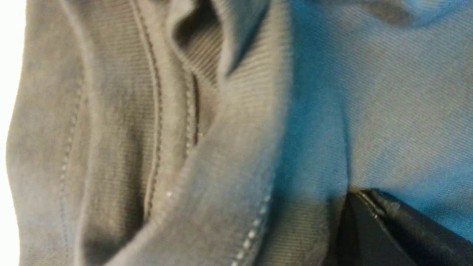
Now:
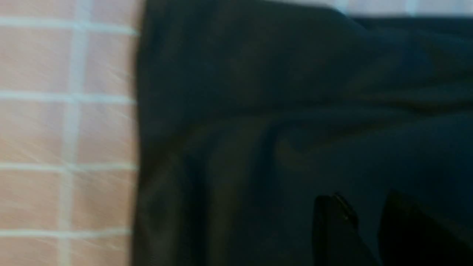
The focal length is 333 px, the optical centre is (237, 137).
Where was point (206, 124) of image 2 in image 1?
out of view
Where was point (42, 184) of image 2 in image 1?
out of view
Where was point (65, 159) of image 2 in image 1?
out of view
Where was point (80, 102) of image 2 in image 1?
out of view
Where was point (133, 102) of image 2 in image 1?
out of view
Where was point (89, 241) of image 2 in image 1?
out of view
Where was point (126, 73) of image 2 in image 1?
out of view
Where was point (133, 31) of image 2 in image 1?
out of view
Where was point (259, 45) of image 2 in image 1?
out of view
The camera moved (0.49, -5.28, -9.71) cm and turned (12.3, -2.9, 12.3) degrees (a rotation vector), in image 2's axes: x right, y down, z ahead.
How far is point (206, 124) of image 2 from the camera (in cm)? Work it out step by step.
In image 1: out of view, so can't triangulate
Estimated depth ~ 19.2 cm
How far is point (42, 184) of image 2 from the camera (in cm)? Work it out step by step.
In image 1: out of view, so can't triangulate
Estimated depth ~ 18.0 cm
